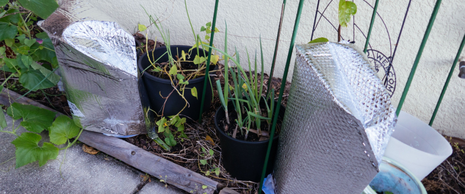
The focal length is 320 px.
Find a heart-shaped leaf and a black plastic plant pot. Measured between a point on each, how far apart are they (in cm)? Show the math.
Heart-shaped leaf: pixel (33, 149), depth: about 104.4 cm
Black plastic plant pot: pixel (244, 151), depth: about 95.6 cm
Offset in the image plane: about 69.3 cm
Depth offset = 104.4 - 95.6 = 8.8 cm
Straight-line distance = sqrt(offset in the image plane^2 + depth offset^2) = sqrt(69.3^2 + 8.8^2) = 69.9 cm
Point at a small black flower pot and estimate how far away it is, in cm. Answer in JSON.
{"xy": [166, 86], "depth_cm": 110.1}
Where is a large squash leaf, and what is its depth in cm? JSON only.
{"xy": [31, 116], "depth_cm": 113.7}
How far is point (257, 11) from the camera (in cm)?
130.2
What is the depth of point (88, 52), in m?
0.952
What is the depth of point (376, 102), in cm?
66.7
